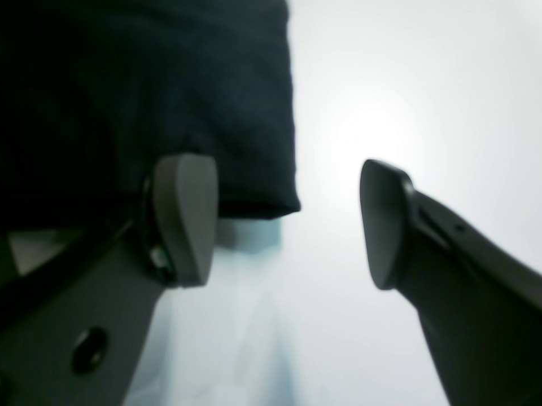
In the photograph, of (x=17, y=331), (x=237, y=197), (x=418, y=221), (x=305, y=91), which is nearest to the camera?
(x=17, y=331)

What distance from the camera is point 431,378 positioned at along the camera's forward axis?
0.498ft

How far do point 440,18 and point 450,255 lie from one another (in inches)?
10.00

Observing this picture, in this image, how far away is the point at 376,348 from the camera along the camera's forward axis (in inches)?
6.21

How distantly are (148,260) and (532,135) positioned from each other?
0.25m

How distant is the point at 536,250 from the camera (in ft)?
0.57

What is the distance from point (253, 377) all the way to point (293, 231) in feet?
0.26

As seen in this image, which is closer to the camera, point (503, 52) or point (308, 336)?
point (308, 336)

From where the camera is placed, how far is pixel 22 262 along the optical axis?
16.7cm

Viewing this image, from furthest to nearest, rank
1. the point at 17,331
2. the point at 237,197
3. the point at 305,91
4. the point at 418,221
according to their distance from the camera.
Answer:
the point at 305,91 → the point at 237,197 → the point at 418,221 → the point at 17,331

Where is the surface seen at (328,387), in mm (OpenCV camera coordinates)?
(29, 93, 153)

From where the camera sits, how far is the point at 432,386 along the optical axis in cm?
15.1

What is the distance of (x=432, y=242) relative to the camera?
71 millimetres

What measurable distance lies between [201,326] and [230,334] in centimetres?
1.6

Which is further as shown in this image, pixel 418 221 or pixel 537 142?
pixel 537 142

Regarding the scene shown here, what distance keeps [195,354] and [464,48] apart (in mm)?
279

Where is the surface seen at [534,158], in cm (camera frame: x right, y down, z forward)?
(17.4, -3.0, 19.4)

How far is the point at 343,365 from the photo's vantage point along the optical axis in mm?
156

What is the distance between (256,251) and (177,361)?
69mm

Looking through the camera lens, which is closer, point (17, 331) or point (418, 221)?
point (17, 331)

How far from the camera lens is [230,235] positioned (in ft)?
0.59

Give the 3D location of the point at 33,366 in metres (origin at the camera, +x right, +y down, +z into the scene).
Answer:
(-0.039, 0.027, 0.052)

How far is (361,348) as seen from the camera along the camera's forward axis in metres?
0.16
